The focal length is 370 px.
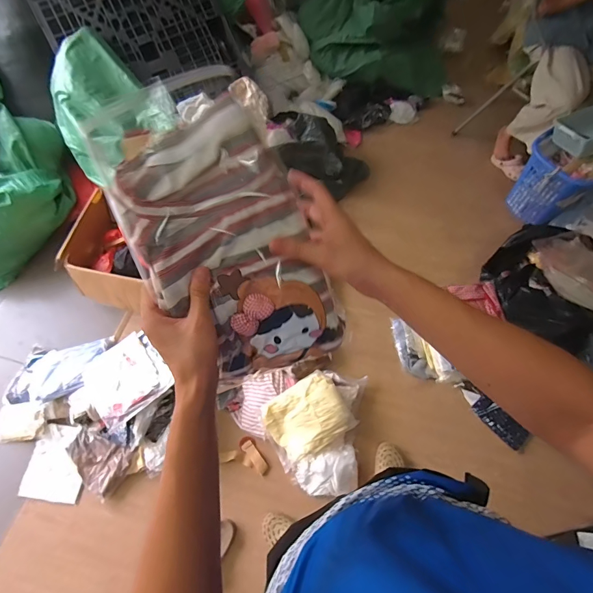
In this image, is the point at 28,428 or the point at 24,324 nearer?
the point at 28,428

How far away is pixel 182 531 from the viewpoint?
0.336m

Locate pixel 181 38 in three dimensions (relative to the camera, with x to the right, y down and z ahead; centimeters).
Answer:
(-53.8, -120.9, 172.2)

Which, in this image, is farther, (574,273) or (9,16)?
(9,16)

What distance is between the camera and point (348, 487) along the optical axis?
1.302 metres

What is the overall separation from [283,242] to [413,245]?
1546mm

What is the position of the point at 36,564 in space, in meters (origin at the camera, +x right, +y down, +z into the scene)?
(-0.912, 0.942, 1.290)

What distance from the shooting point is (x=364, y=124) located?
81.48 inches

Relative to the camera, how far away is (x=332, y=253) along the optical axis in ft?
1.235

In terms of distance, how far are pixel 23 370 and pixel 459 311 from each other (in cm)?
173.8

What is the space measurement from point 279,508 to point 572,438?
122.3cm

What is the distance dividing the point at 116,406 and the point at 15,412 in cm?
47.0

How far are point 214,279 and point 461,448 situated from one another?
126.8cm

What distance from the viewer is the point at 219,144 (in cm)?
36.2

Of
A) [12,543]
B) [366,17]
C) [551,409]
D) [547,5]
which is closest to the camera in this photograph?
[551,409]

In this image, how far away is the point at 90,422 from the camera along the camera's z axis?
1321 mm

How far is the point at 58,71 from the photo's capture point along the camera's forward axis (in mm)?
1576

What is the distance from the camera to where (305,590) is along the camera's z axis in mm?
413

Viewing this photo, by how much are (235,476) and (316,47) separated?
2.165 metres

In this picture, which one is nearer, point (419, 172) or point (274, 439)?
point (274, 439)

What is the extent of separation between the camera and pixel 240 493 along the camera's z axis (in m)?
1.332

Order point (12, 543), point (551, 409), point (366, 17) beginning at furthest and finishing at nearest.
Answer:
point (366, 17) > point (12, 543) > point (551, 409)

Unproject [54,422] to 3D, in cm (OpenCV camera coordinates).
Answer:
(-93.1, 48.6, 141.2)
